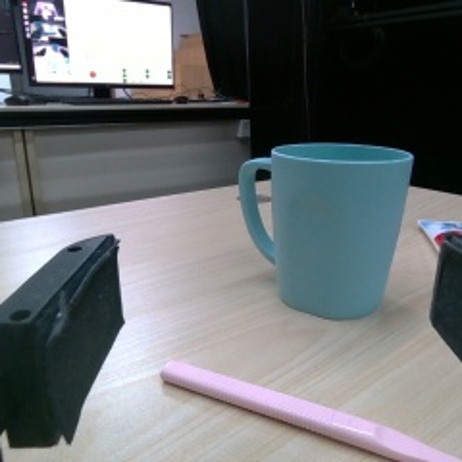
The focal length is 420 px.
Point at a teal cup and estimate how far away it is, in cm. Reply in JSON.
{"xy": [341, 183], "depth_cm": 22.9}
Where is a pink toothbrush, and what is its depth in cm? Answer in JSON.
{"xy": [310, 416], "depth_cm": 17.7}
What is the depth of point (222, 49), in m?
1.997
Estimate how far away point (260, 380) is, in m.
0.208
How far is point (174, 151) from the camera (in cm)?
164.7
